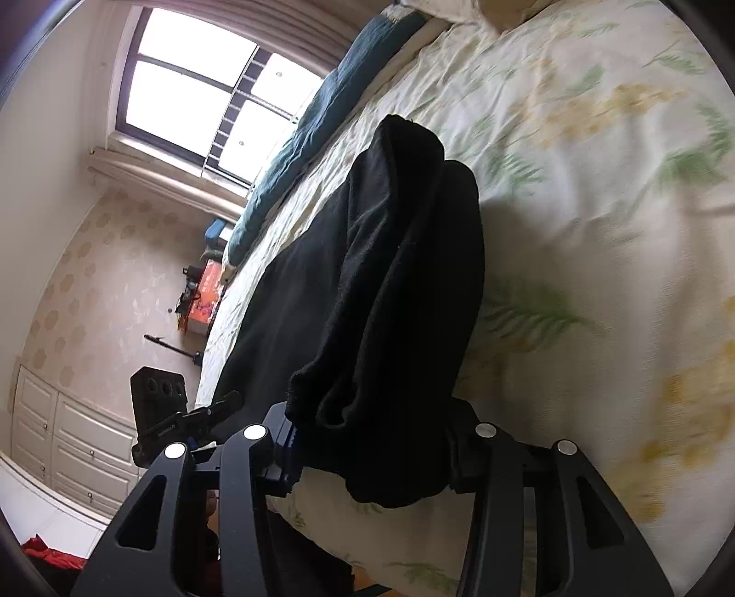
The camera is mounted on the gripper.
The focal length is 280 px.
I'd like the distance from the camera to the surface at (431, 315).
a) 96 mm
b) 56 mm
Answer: a
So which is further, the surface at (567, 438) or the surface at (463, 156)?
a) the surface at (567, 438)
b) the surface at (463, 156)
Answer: b
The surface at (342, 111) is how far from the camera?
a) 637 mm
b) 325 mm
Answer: a
